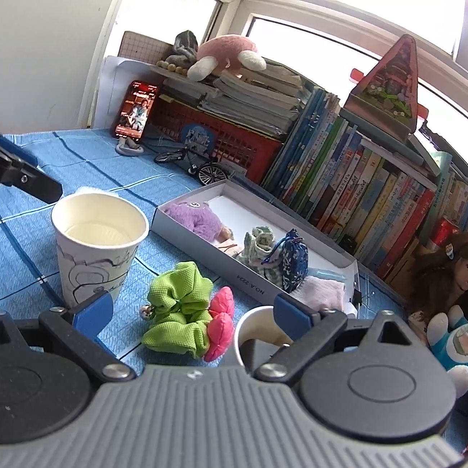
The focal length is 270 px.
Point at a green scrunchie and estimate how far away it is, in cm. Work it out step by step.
Pixel: (179, 295)
Opposite edges: (151, 304), (208, 312)
Span in the image = sqrt((208 - 151)**2 + (312 - 304)**2) = 58 px
Physical span ~ 5.0 cm
Depth = focal length * physical span / span in the image = 270 * 5.0 / 58 = 23.3 cm
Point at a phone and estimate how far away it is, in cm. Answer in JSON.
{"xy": [139, 98], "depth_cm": 61.4}
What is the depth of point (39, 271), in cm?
23.3
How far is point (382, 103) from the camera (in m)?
0.457
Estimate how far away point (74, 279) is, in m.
0.190
